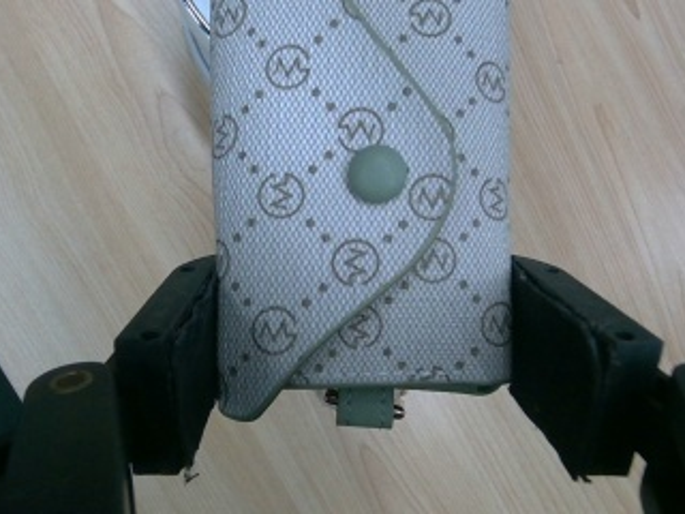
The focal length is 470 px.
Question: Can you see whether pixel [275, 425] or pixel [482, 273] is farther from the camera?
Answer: pixel [275, 425]

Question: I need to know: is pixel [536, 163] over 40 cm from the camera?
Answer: no

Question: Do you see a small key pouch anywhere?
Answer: yes

